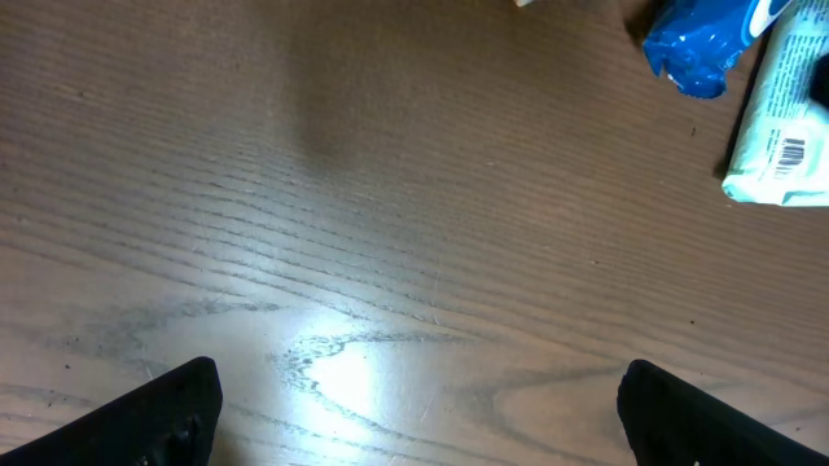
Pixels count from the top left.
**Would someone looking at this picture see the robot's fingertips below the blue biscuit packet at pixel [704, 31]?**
yes

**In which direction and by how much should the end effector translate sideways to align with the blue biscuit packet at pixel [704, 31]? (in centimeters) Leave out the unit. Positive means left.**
-12.7

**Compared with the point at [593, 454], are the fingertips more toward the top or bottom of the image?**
top

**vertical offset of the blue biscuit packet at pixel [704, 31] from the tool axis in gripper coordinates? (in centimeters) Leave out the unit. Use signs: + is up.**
7.2

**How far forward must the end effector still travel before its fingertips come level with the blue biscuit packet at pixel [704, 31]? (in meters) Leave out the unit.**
0.133

